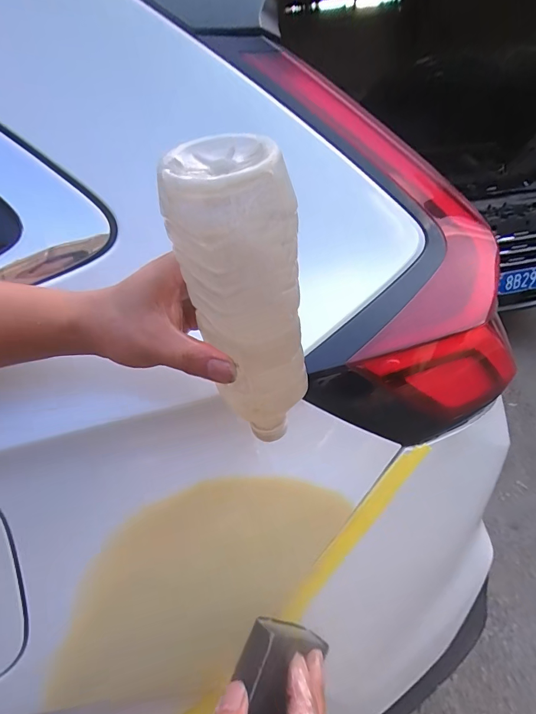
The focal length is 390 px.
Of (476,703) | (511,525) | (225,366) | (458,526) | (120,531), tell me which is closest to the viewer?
(225,366)

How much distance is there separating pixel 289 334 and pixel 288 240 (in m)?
0.057

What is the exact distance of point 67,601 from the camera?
1.110 feet

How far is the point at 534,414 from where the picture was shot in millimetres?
2253

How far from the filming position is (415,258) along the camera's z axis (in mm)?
454

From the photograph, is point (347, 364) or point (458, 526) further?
point (458, 526)

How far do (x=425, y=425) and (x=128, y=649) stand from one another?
37.3cm

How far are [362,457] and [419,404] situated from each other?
89mm

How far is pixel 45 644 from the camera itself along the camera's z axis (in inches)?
12.97

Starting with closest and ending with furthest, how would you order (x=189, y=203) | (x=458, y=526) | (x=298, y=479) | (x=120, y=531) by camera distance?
(x=189, y=203) → (x=120, y=531) → (x=298, y=479) → (x=458, y=526)

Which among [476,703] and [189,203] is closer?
[189,203]

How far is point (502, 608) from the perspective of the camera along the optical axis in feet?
4.162

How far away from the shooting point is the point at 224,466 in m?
0.370

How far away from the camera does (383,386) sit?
1.332 feet

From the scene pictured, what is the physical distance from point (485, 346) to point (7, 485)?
1.598ft

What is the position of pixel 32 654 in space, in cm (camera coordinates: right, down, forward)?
(-19.7, 24.8, 32.5)

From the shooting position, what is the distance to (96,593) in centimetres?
34.7

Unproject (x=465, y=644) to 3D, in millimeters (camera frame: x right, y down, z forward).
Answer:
(361, 526, 713)

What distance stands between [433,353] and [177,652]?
389 millimetres

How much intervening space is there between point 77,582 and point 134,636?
0.244 feet

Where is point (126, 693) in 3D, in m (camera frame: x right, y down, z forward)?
(-0.127, 0.302, 0.349)

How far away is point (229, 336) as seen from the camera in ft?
0.744
